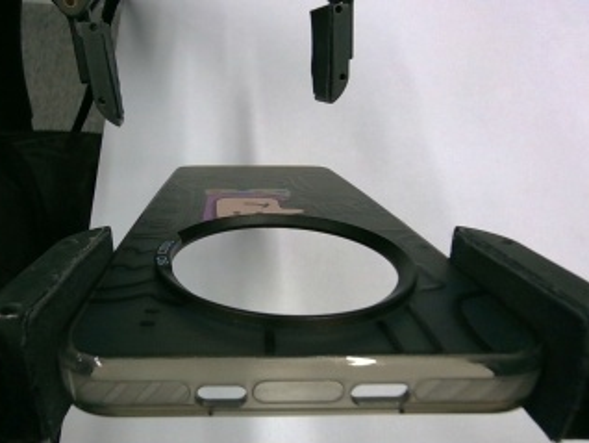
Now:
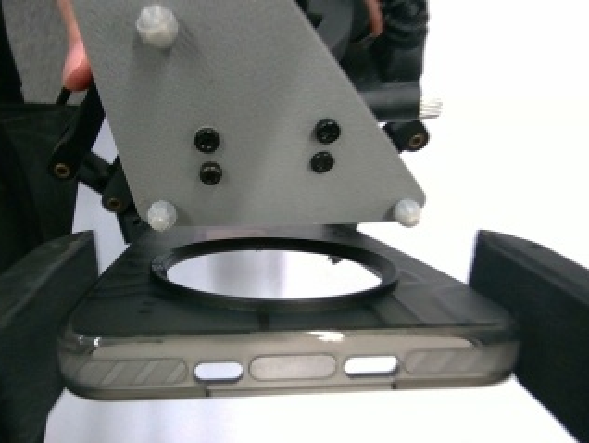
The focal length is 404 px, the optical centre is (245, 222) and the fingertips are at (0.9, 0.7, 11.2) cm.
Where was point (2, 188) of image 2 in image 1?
[18, 190]
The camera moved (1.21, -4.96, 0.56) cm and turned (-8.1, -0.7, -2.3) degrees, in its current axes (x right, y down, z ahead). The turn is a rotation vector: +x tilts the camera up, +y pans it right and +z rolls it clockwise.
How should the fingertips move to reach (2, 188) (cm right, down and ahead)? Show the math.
In image 1: (18, 190)
Lens distortion: small
Corrected for the turn = (18, 190) rotated by (8.1, 0.7, 2.3) degrees = (22, 123)
Disparity in y = 123 - 188 = -65 px
Pixels from centre = 123 - 222 = -99 px
Depth = (focal length × move down - pixels from centre × move ahead) / disparity = (404 × (-4.96) - (-99) × 0.56) / (-65) = (-2003.84 - (-55.44)) / (-65) = -1948.4 / (-65) = 30.0 cm
Right of the camera ≈ -18.2 cm
Down from the camera ≈ -2.5 cm
From the fingertips = (right, down, depth) - fingertips = (-18.2, -2.5, 30.0) - (0.9, 0.7, 11.2) = (-19.1, -3.2, 18.8) cm
Would closing now pinch that exact spot? no
